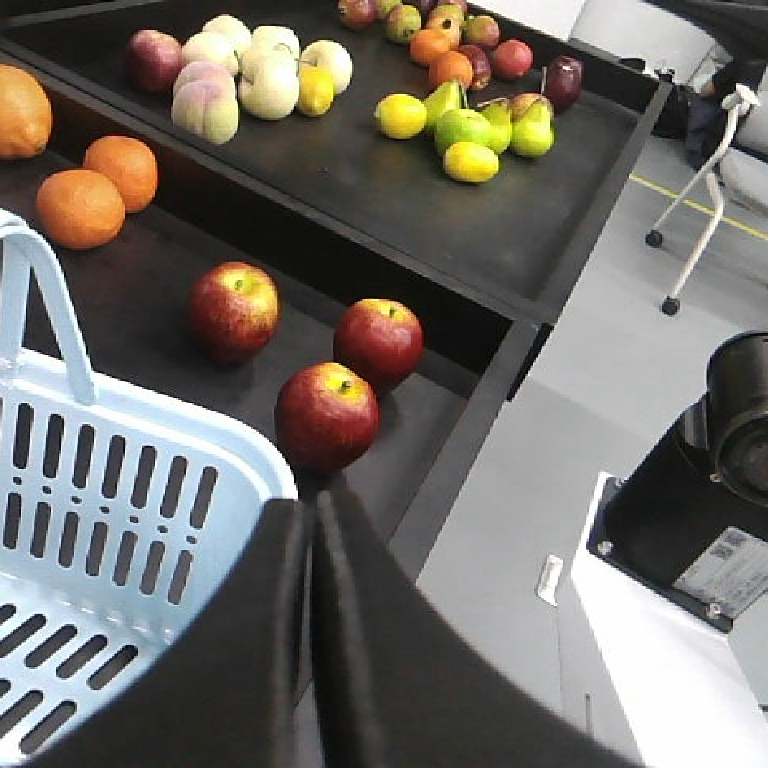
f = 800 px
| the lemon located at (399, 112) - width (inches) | 3.0 |
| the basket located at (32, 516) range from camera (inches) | 17.8 |
